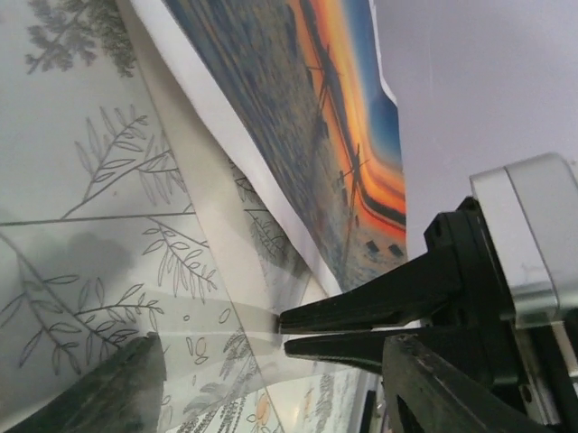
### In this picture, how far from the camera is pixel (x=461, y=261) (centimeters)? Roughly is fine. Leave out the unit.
16

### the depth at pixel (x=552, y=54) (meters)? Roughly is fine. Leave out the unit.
0.44

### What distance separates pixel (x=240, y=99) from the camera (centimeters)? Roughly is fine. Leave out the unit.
14

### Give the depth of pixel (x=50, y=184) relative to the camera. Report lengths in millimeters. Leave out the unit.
69

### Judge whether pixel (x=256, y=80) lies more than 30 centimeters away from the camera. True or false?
False.

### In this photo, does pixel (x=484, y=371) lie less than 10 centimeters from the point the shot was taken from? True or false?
False.

